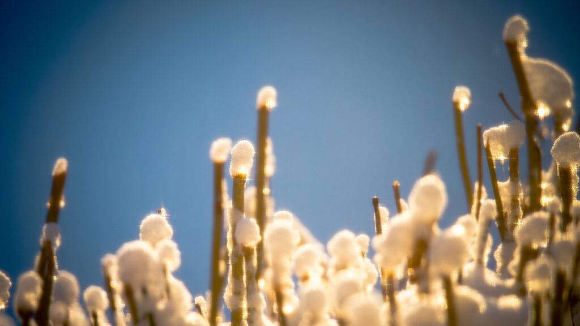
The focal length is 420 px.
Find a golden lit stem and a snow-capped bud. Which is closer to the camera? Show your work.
Golden lit stem: at (261, 183), depth ≈ 22.7 cm
Snow-capped bud: at (429, 196), depth ≈ 16.2 cm
Compare the depths: 16.2 < 22.7
Answer: snow-capped bud
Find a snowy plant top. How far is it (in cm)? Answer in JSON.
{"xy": [549, 85], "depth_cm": 22.0}
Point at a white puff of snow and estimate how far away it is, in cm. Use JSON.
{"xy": [393, 242], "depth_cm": 16.7}
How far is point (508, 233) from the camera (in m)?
0.277
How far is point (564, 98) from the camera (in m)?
0.220
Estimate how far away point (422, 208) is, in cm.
16.1
